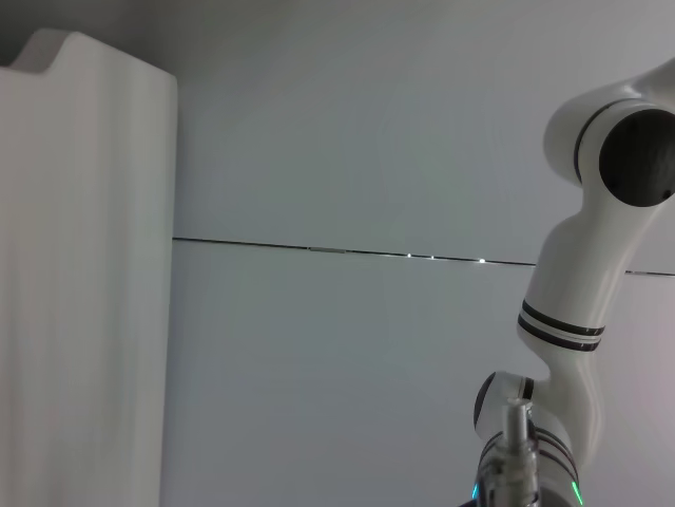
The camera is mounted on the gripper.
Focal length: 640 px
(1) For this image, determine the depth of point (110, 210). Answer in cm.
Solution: Depth: 45.2 centimetres.
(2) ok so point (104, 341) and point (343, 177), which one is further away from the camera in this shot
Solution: It's point (343, 177).
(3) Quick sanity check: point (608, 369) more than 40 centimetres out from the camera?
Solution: yep
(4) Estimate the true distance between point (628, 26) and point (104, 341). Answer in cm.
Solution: Just about 67.6 centimetres.
